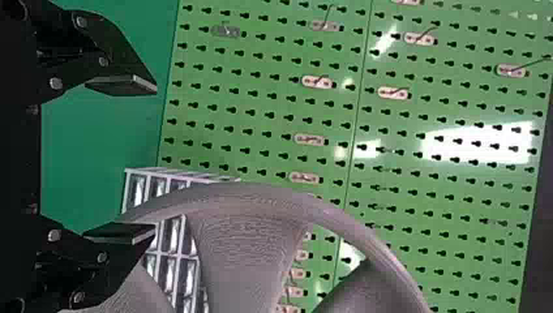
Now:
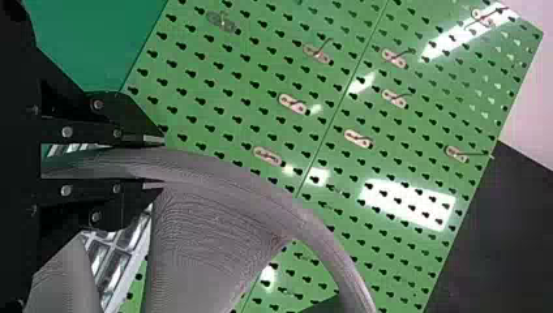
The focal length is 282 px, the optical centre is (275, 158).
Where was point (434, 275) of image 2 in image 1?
[528, 207]
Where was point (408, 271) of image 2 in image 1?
[495, 211]
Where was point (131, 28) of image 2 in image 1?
[152, 67]
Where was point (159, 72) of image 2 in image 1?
[188, 97]
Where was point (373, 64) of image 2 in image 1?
[385, 13]
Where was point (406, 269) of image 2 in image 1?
[491, 209]
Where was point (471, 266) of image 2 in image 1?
out of view
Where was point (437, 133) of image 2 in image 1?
[480, 57]
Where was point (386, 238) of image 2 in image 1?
[458, 182]
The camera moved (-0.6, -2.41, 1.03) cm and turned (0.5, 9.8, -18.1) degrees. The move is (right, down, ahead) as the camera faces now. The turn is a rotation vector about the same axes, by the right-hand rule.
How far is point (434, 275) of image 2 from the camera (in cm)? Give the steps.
Same point in image 1: (528, 207)
Lens distortion: small
Corrected for the turn = (528, 207) rotated by (-0.5, -9.8, 18.1) degrees = (429, 264)
Disparity in y = 264 - 275 = -11 px
Pixels from centre = 264 - 158 = 106 px
Depth = (focal length × move down - pixels from centre × move ahead) / disparity = (282 × (-2.41) - 106 × 1.03) / (-11) = (-679.62 - 109.18) / (-11) = -788.8 / (-11) = 71.7 cm
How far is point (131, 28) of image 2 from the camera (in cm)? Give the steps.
Same point in image 1: (152, 67)
Lens distortion: small
Corrected for the turn = (152, 67) rotated by (-0.5, -9.8, 18.1) degrees = (129, 18)
Disparity in y = 18 - 28 = -10 px
Pixels from centre = 18 - 158 = -140 px
Depth = (focal length × move down - pixels from centre × move ahead) / disparity = (282 × (-2.41) - (-140) × 1.03) / (-10) = (-679.62 - (-144.2)) / (-10) = -535.42 / (-10) = 53.5 cm
